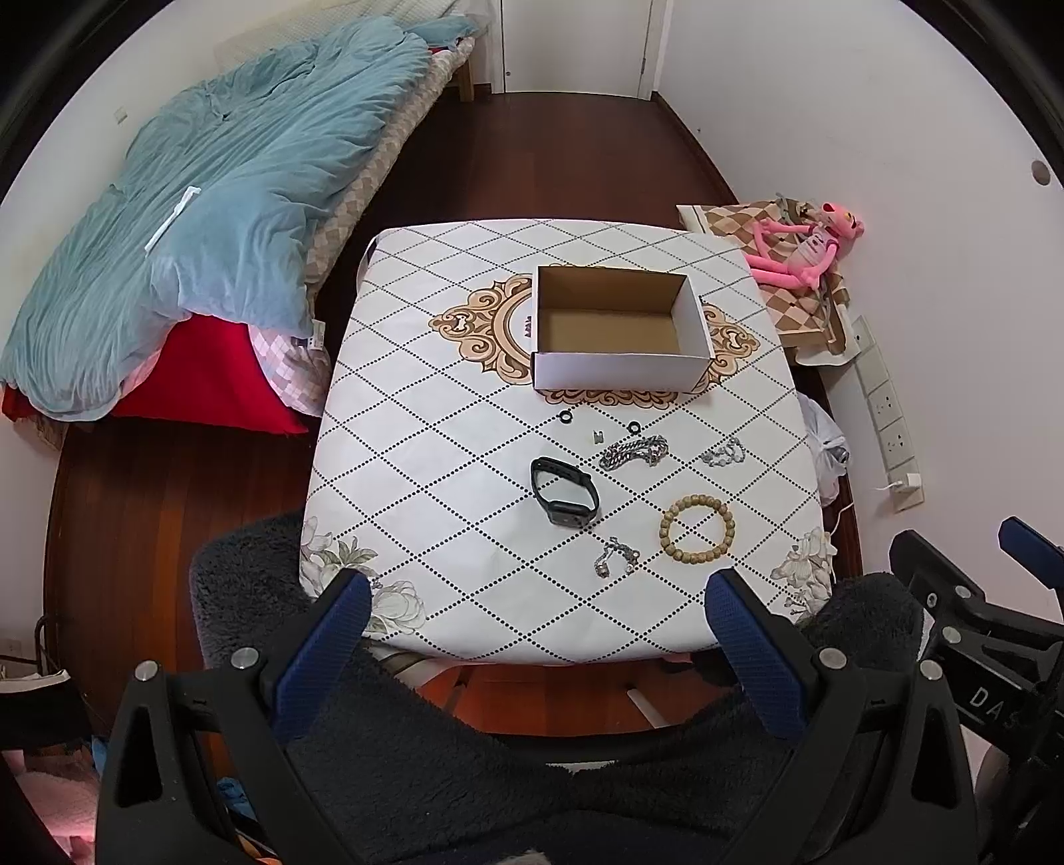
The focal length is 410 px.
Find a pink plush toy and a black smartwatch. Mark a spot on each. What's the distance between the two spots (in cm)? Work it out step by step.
Pink plush toy: at (836, 226), depth ≈ 63.7 cm
Black smartwatch: at (570, 515), depth ≈ 36.4 cm
Gap in the image plane ≈ 87.6 cm
Depth gap = 63.7 - 36.4 = 27.3 cm
Distance = sqrt(gap in the image plane^2 + depth gap^2) = sqrt(87.6^2 + 27.3^2) = 91.8 cm
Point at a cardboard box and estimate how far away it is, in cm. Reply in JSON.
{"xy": [607, 329], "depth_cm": 46.8}
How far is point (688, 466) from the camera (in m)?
0.410
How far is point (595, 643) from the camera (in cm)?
34.6
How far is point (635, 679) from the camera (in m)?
0.716
